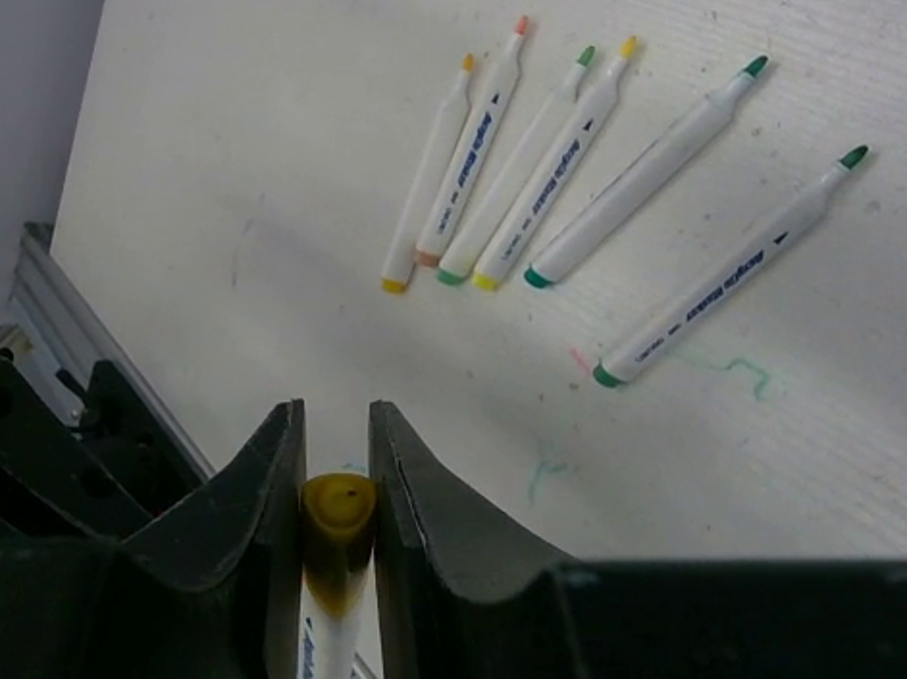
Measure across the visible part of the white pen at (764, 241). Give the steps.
Actual size: about 10.7 cm
Endpoints: (600, 381), (858, 162)
Size in the image = sqrt((858 - 600)^2 + (381 - 162)^2) = 338 px
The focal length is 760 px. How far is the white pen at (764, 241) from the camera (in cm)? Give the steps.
Distance from the camera = focal length * actual size / size in the image = 760 * 10.7 / 338 = 24.1 cm
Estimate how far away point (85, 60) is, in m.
0.64
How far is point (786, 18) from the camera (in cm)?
23.9
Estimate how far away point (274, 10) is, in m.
0.43
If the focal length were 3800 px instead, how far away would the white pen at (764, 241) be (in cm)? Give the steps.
Distance from the camera = focal length * actual size / size in the image = 3800 * 10.7 / 338 = 120.3 cm
